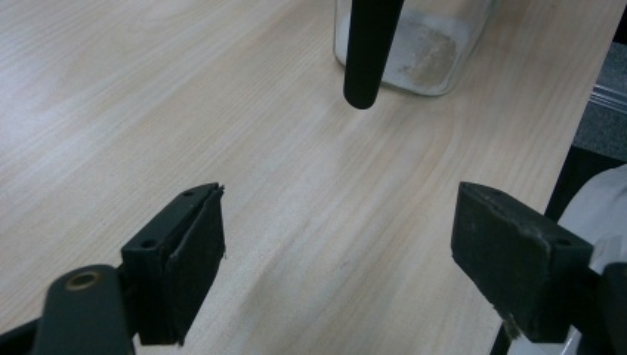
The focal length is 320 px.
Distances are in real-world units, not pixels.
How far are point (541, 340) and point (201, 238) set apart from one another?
0.082 metres

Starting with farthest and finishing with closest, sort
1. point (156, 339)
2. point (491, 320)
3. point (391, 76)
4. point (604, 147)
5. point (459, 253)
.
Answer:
1. point (604, 147)
2. point (391, 76)
3. point (491, 320)
4. point (459, 253)
5. point (156, 339)

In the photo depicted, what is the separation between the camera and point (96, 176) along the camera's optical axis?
154 mm

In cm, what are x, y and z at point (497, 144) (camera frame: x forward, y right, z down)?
(15.9, 9.2, -1.7)

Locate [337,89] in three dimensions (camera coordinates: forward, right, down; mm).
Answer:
(180, 14, -50)

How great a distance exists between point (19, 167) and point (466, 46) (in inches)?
9.85

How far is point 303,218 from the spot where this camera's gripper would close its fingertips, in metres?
0.033

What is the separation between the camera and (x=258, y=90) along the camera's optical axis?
181 millimetres

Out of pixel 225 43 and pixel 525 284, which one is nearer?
pixel 525 284

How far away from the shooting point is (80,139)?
0.545 feet

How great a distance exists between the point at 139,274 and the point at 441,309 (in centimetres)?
10.5

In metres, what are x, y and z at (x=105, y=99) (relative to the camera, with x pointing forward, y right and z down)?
(0.180, -0.118, -0.044)

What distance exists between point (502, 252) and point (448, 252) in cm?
5.7

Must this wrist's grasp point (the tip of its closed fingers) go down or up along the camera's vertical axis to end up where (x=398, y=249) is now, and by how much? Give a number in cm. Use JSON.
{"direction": "down", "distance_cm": 2.2}

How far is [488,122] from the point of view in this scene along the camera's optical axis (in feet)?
0.544

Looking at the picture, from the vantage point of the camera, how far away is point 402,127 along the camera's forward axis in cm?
16.5

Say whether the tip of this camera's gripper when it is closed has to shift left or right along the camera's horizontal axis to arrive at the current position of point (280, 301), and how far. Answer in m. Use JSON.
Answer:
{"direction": "left", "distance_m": 0.023}

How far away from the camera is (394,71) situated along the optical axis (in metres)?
0.185

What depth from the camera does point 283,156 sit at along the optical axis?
0.158 metres

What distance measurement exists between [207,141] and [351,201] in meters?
0.079

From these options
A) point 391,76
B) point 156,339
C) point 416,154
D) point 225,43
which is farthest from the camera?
point 225,43

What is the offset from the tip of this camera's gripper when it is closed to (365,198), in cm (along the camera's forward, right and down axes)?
(3.2, 1.4, 0.2)

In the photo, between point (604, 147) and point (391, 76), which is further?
point (604, 147)

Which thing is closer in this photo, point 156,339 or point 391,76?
point 156,339

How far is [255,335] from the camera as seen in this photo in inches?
4.64

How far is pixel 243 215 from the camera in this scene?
143mm

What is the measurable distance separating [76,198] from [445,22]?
0.764ft
